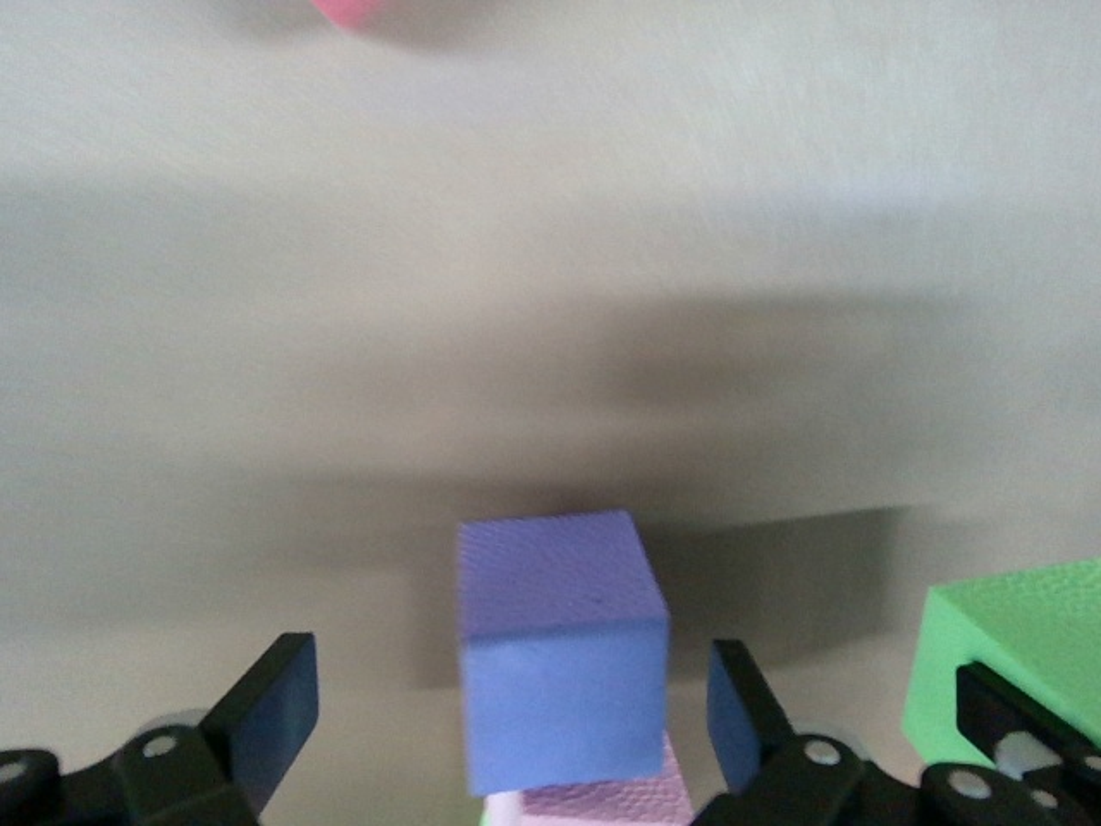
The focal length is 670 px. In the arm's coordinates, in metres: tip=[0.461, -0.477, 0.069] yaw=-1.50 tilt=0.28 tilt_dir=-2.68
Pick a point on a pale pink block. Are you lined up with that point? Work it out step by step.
Pale pink block: at (651, 801)
Spot straight below the gripper: (512, 648)
Gap right in the picture ≈ 0.041 m
Gap up in the picture ≈ -0.071 m
Picture right, in the arm's axes = (cos(yaw), sin(yaw)) = (cos(-1.50), sin(-1.50)) = (0.071, -0.997)
Picture up, in the arm's axes = (-sin(yaw), cos(yaw)) = (0.997, 0.071)
Move = gap right × picture right + gap up × picture up = 0.041 × (0.071, -0.997) + (-0.071) × (0.997, 0.071) = (-0.068, -0.046) m
New position = tip + move = (0.461, -0.477) + (-0.068, -0.046) = (0.393, -0.523) m
Length of the move = √((-0.068)² + (-0.046)²) = 0.082 m
Lined up (within 0.02 m)? 0.082 ≥ 0.02, so no
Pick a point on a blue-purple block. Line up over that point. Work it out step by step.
Blue-purple block: at (563, 618)
Spot straight below the gripper: (512, 648)
Gap right in the picture ≈ 0.013 m
Gap up in the picture ≈ 0.006 m
Picture right, in the arm's axes = (cos(yaw), sin(yaw)) = (cos(-1.50), sin(-1.50)) = (0.071, -0.997)
Picture up, in the arm's axes = (-sin(yaw), cos(yaw)) = (0.997, 0.071)
Move = gap right × picture right + gap up × picture up = 0.013 × (0.071, -0.997) + 0.006 × (0.997, 0.071) = (0.007, -0.013) m
New position = tip + move = (0.461, -0.477) + (0.007, -0.013) = (0.468, -0.490) m
Length of the move = √(0.007² + (-0.013)²) = 0.015 m
Lined up before the move (within 0.02 m)? 0.015 < 0.02, so yes
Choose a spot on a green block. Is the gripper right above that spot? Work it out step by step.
Green block: at (1026, 623)
Spot straight below the gripper: (512, 648)
Gap right in the picture ≈ 0.125 m
Gap up in the picture ≈ 0.010 m
Picture right, in the arm's axes = (cos(yaw), sin(yaw)) = (cos(-1.50), sin(-1.50)) = (0.071, -0.997)
Picture up, in the arm's axes = (-sin(yaw), cos(yaw)) = (0.997, 0.071)
Move = gap right × picture right + gap up × picture up = 0.125 × (0.071, -0.997) + 0.010 × (0.997, 0.071) = (0.019, -0.124) m
New position = tip + move = (0.461, -0.477) + (0.019, -0.124) = (0.480, -0.601) m
Length of the move = √(0.019² + (-0.124)²) = 0.125 m
Lined up (within 0.02 m)? 0.125 ≥ 0.02, so no
